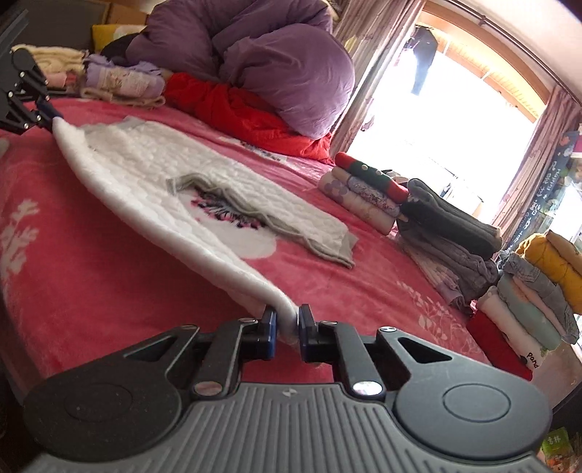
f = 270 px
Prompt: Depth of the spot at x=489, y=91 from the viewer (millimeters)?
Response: Close to 2337 mm.

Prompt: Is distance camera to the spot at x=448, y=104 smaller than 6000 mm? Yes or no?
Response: Yes

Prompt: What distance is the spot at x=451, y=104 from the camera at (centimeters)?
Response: The spot at x=451, y=104 sits about 262.8 cm away.

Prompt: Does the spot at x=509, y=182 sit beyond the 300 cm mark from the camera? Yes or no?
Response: No

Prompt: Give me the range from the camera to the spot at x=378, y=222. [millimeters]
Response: Looks like 595 mm.

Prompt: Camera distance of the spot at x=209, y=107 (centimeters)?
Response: Approximately 69.9 cm.

